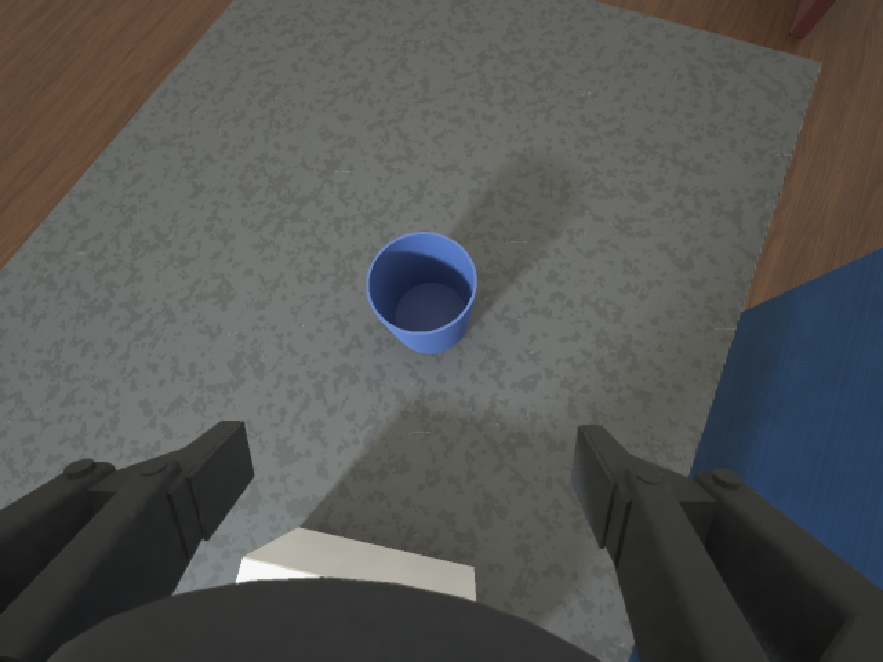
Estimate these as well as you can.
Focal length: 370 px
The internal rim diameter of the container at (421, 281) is 8cm.
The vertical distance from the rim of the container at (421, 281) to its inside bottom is 8cm.
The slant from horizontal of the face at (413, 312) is 0 degrees.
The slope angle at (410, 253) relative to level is 87 degrees.
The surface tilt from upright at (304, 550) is 0 degrees.
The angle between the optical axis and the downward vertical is 17 degrees.
